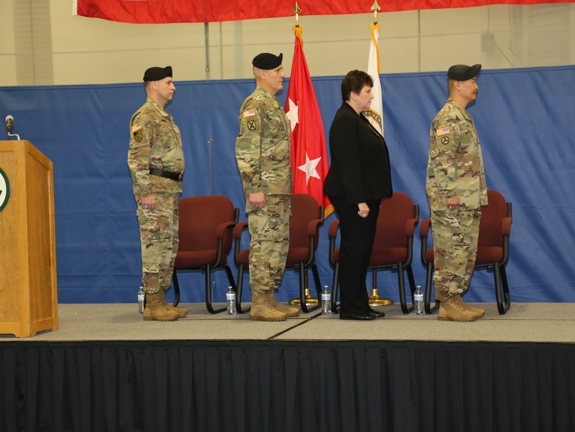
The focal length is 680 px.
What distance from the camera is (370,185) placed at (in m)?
4.37

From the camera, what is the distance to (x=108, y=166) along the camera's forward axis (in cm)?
608

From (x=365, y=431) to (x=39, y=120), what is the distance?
4.26 metres

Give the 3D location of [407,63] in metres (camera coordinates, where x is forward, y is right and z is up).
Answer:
(6.01, 1.06, 1.34)

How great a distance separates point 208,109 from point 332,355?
10.4ft

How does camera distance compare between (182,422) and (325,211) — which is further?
(325,211)

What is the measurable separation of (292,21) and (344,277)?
273cm

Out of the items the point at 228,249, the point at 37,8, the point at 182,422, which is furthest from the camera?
the point at 37,8

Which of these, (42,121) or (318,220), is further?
(42,121)

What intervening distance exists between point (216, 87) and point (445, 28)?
2047 millimetres

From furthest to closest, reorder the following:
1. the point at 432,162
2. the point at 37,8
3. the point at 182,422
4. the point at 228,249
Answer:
the point at 37,8, the point at 228,249, the point at 432,162, the point at 182,422

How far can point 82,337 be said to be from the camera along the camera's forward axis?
3877mm

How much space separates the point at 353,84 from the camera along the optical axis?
4.39m

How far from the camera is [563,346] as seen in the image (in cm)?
325

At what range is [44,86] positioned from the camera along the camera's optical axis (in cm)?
609

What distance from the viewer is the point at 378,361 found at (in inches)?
133

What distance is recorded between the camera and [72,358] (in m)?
3.63

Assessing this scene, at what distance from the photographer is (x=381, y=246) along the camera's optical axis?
5.35 metres

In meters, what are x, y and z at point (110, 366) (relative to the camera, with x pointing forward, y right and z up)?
(3.60, -0.93, -0.79)

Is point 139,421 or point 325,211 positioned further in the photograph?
point 325,211

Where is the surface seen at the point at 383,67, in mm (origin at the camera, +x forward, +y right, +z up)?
(6030, 849, 1305)

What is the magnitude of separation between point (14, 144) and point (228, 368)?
69.5 inches

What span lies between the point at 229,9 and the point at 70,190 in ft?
6.99
